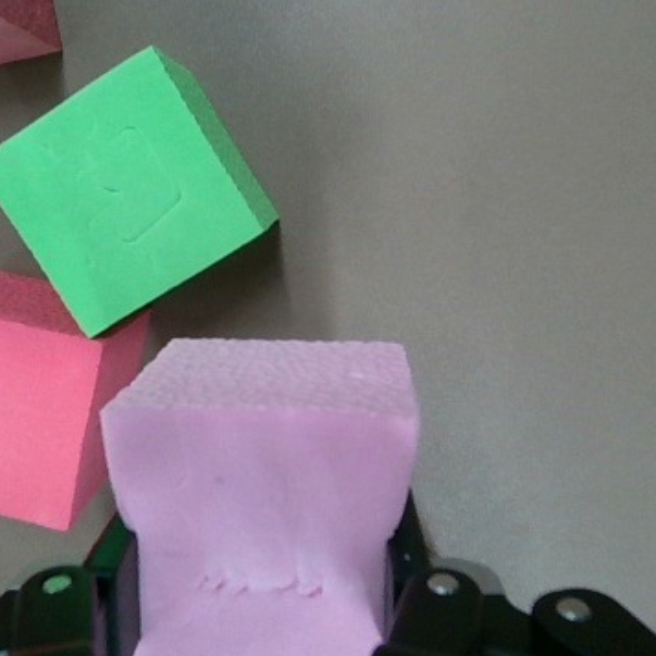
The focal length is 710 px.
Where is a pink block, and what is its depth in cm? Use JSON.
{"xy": [261, 513], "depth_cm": 13.4}
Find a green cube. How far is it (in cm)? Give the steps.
Pixel: (125, 190)
Edges: (68, 99), (187, 278)
Apparent size = √((187 − 68)² + (278 − 99)²) = 215 px
Physical size ≈ 5.9 cm
Distance from the camera = focal length × physical size ÷ apparent size = 710 × 5.9 ÷ 215 = 19.5 cm
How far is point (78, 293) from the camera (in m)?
0.204
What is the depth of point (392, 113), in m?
0.255
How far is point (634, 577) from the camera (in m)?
0.280
